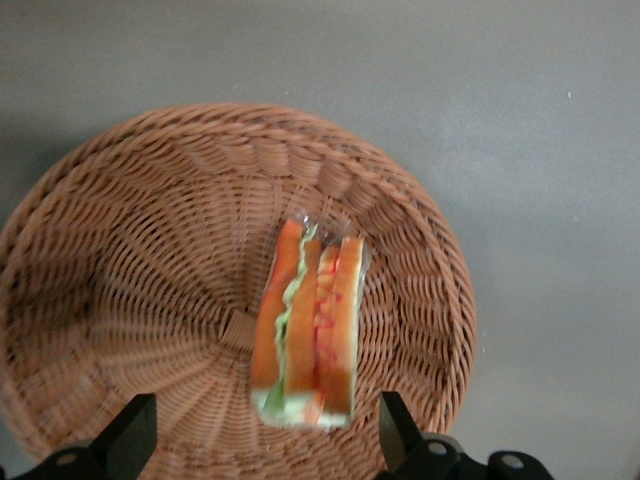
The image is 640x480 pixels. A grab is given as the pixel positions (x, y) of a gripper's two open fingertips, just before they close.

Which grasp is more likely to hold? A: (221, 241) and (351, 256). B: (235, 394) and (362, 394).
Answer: B

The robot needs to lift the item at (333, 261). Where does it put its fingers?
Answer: [[236, 316], [368, 331]]

